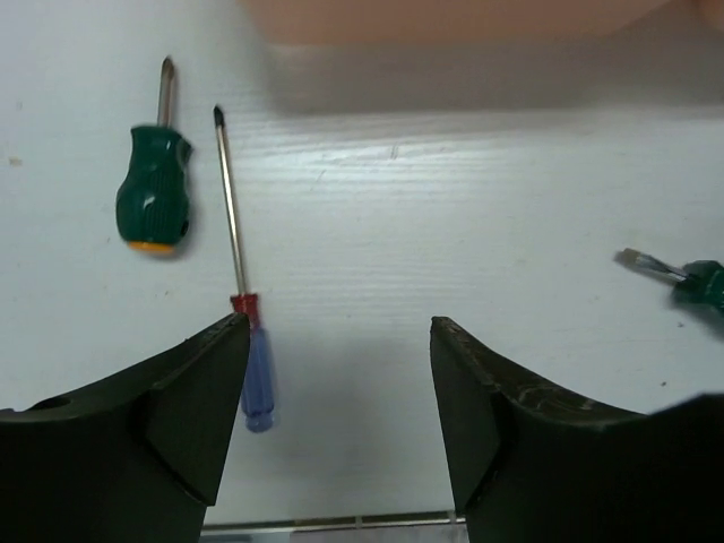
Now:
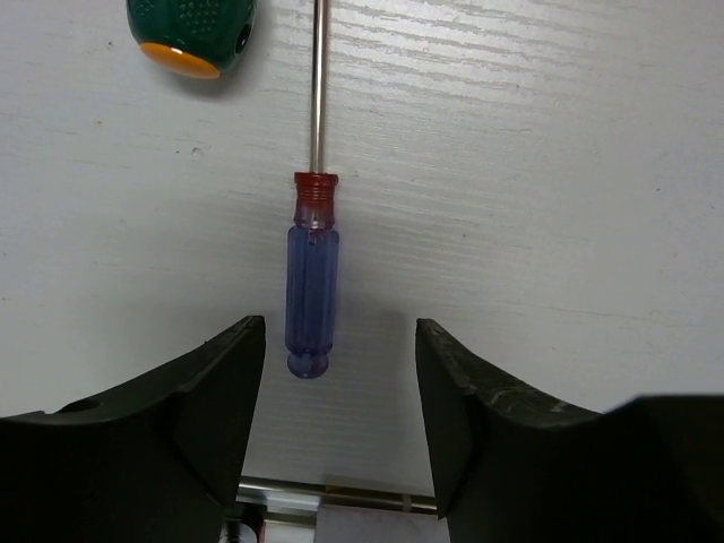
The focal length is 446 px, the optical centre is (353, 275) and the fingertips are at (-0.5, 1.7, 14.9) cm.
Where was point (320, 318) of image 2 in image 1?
[261, 387]
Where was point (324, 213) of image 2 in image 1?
[253, 319]
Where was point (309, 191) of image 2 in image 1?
[240, 306]
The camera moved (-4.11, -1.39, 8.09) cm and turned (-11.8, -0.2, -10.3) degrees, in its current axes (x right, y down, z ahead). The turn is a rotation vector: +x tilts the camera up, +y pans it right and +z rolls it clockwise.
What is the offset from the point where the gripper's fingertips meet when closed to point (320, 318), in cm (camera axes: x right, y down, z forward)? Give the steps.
In image 1: (261, 387)
Lens distortion: small
With the camera's turn undone = (261, 387) rotated by (11.8, 0.2, 10.3) degrees = (255, 276)
Parallax in x = 255 - 320 = -65 px
Pixels from centre = 255 - 353 = -98 px
Depth = (focal length * move right - pixels from centre * move ahead) / parallax = (446 * (-4.11) - (-98) * 8.09) / (-65) = (-1833.06 - (-792.82)) / (-65) = -1040.24 / (-65) = 16.0 cm
Right of the camera = (x - centre x) * depth / focal length = (320 - 353) * 16.0 / 446 = -1.2 cm
Down from the camera = (y - centre y) * depth / focal length = (318 - 275) * 16.0 / 446 = 1.5 cm
From the fingertips = (right, down, depth) - fingertips = (-1.2, 1.5, 16.0) - (-0.5, 1.7, 14.9) = (-0.7, -0.2, 1.1) cm
Is that point where the fingertips would close? maybe
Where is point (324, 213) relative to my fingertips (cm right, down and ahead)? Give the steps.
In image 1: (253, 319)
Lens distortion: small
With the camera's turn undone = (253, 319) rotated by (11.8, 0.2, 10.3) degrees = (256, 209)
Parallax in x = 256 - 324 = -68 px
Pixels from centre = 256 - 353 = -97 px
Depth = (focal length * move right - pixels from centre * move ahead) / parallax = (446 * (-4.11) - (-97) * 8.09) / (-68) = (-1833.06 - (-784.73)) / (-68) = -1048.33 / (-68) = 15.4 cm
Right of the camera = (x - centre x) * depth / focal length = (324 - 353) * 15.4 / 446 = -1.0 cm
Down from the camera = (y - centre y) * depth / focal length = (213 - 275) * 15.4 / 446 = -2.1 cm
From the fingertips = (right, down, depth) - fingertips = (-1.0, -2.1, 15.4) - (-0.5, 1.7, 14.9) = (-0.5, -3.8, 0.5) cm
Is that point where the fingertips would close? no
